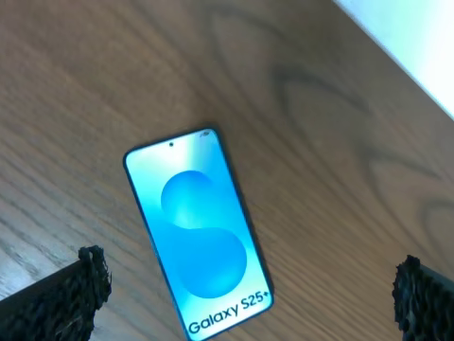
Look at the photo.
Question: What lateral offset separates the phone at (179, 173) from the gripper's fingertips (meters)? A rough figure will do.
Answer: Left by 0.05 m

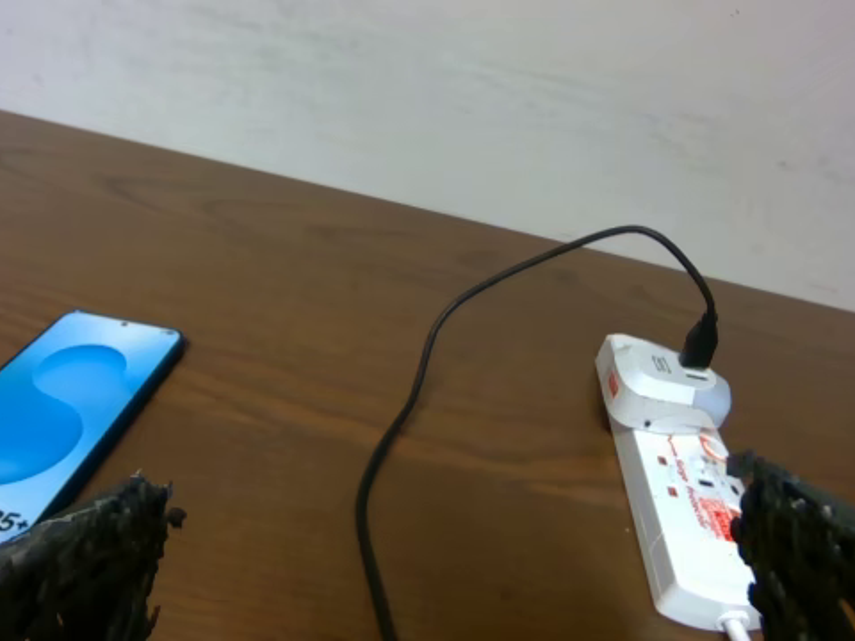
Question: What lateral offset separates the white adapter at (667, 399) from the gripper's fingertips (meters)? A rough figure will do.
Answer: Right by 0.12 m

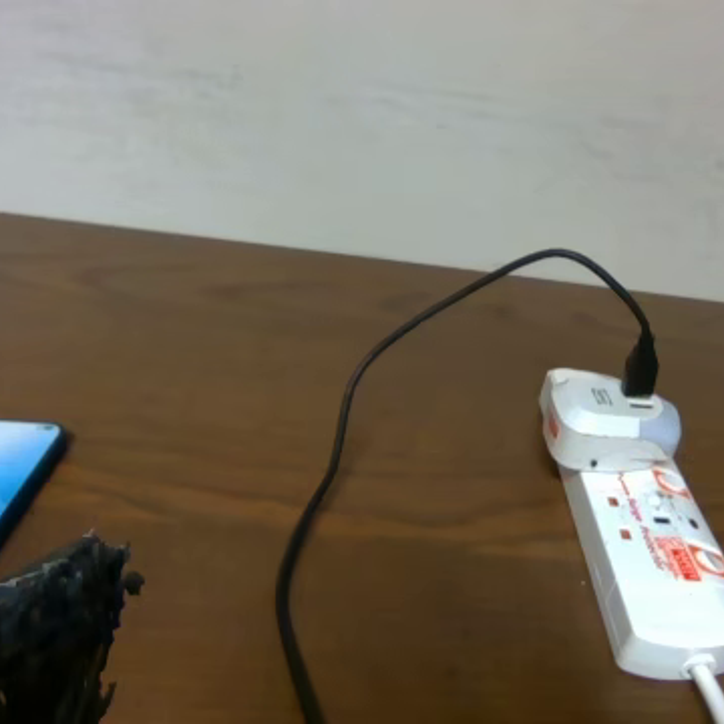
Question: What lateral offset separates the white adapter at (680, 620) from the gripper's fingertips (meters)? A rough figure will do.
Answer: Right by 0.10 m

